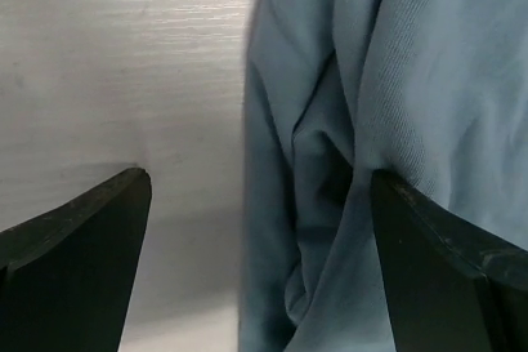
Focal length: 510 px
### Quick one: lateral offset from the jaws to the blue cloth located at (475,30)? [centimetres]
6.2cm to the right

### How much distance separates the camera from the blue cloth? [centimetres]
14.4cm

